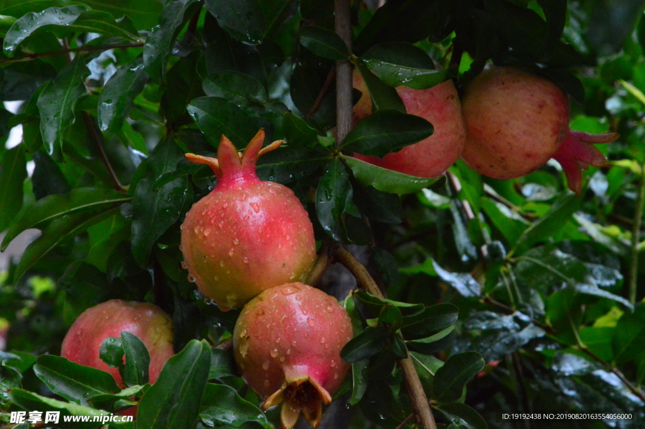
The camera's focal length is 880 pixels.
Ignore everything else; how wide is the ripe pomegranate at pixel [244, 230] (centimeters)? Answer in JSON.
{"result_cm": 6.8}
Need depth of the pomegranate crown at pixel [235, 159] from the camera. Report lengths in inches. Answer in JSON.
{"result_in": 18.5}
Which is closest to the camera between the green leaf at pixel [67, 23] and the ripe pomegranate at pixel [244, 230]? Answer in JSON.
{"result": "ripe pomegranate"}
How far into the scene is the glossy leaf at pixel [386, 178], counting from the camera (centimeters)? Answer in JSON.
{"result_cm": 47.2}
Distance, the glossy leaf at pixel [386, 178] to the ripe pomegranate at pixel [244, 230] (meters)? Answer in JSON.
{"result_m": 0.082}
